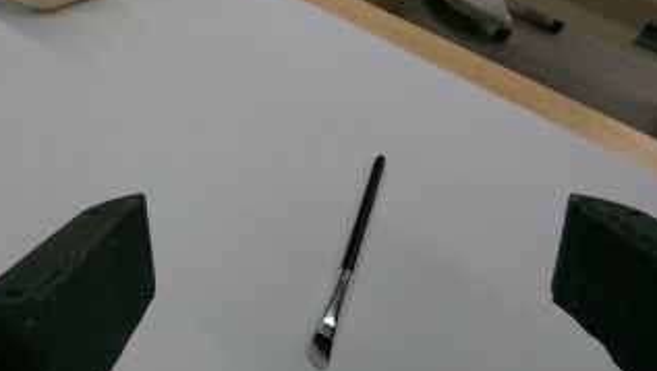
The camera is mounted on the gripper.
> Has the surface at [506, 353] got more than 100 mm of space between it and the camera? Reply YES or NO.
YES.
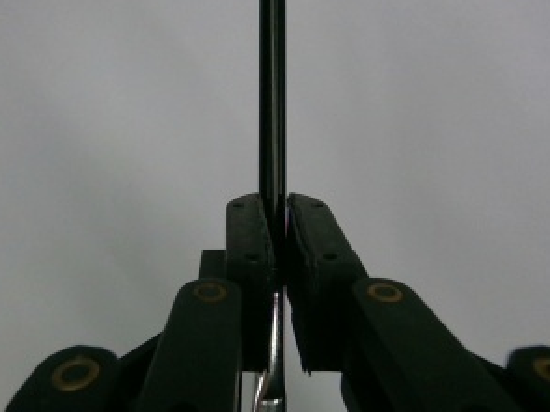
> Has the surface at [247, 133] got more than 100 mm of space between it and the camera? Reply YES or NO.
YES.
